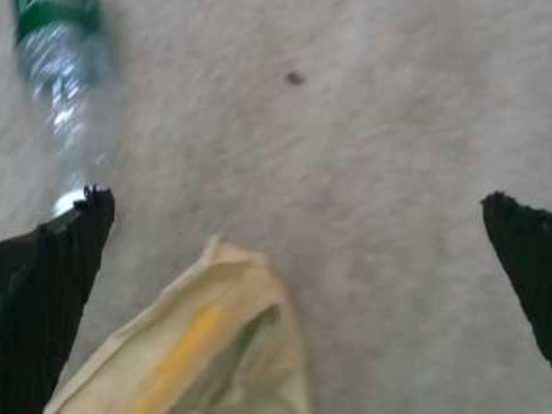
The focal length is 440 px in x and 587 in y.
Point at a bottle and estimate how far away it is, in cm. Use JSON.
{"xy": [64, 55], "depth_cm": 26.8}
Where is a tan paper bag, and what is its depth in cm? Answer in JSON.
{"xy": [191, 399], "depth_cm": 21.0}
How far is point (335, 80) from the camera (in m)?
0.310
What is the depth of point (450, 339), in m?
0.262
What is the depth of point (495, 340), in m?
0.260
